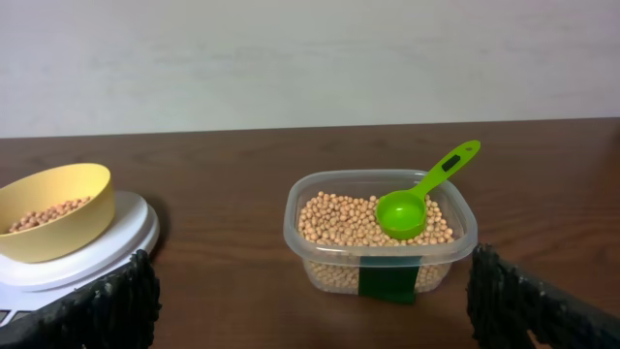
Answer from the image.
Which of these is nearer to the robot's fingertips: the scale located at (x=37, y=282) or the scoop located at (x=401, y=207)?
scoop

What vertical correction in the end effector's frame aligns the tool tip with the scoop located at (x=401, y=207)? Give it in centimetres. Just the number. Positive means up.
-7.8

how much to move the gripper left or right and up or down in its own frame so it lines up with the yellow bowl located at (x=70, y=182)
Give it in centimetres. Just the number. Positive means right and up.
[-26.8, -8.4]

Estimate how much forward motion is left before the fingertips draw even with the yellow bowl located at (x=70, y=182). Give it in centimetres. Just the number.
24.0

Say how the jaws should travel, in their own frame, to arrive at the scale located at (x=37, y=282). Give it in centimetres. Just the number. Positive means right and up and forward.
[-23.8, -13.0, 13.5]

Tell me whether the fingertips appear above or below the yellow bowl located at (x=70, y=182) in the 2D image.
below

